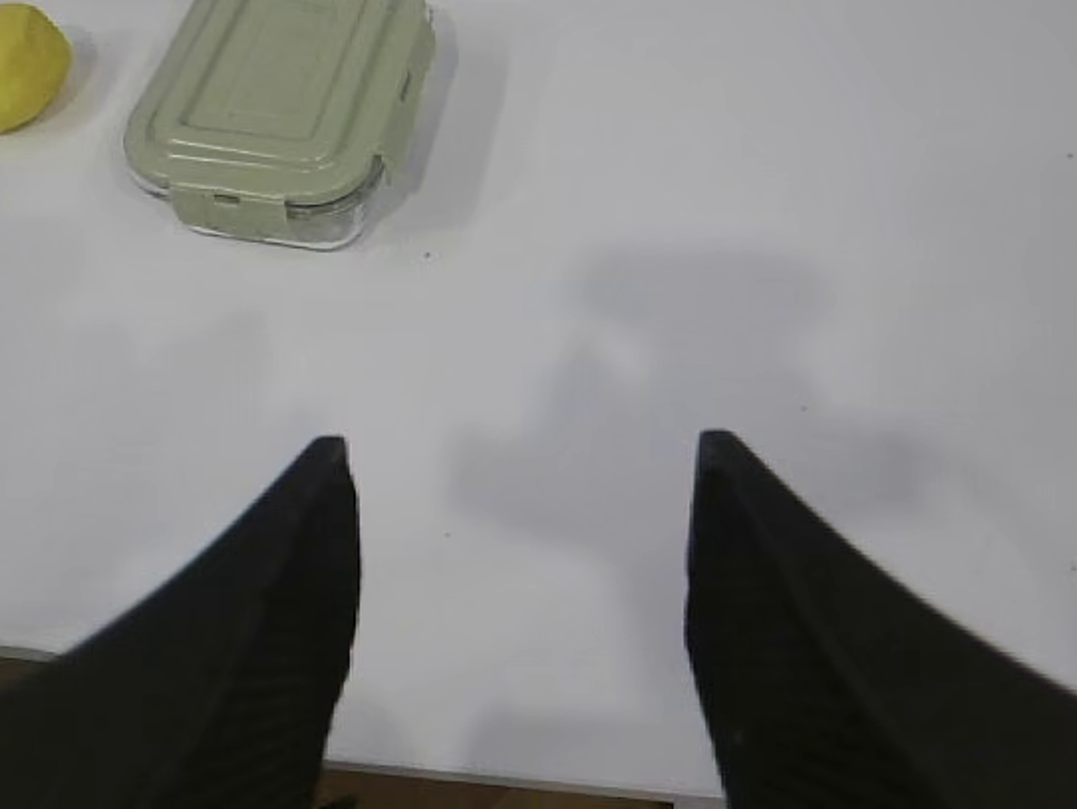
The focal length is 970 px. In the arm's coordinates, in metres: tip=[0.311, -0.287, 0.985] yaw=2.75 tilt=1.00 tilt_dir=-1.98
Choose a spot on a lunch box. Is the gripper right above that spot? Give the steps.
Lunch box: at (285, 94)
Spot straight below the gripper: (493, 760)
Gap right in the image ≈ -0.086 m
Gap up in the image ≈ 0.244 m
Image right, in the arm's axes = (cos(yaw), sin(yaw)) = (cos(2.75), sin(2.75)) = (-0.924, 0.382)
Image up, in the arm's axes = (-sin(yaw), cos(yaw)) = (-0.382, -0.924)
Move = gap right × image right + gap up × image up = -0.086 × (-0.924, 0.382) + 0.244 × (-0.382, -0.924) = (-0.014, -0.258) m
Target = tip + move = (0.311, -0.287) + (-0.014, -0.258) = (0.297, -0.545) m
Distance to move = √((-0.014)² + (-0.258)²) = 0.258 m
Lined up (within 0.02 m)? 0.258 ≥ 0.02, so no
